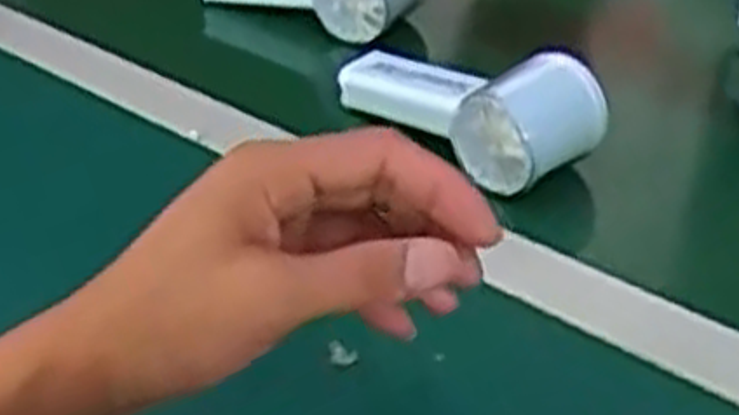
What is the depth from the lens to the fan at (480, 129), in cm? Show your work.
Opposite edges: (342, 102), (608, 104)
Real size across the view: about 14.4 cm
Apparent size = sqrt((608 - 342)^2 + (104 - 102)^2) = 266 px
Focal length: about 1270 px
Distance from the camera = focal length * real size / apparent size = 1270 * 14.4 / 266 = 68.8 cm
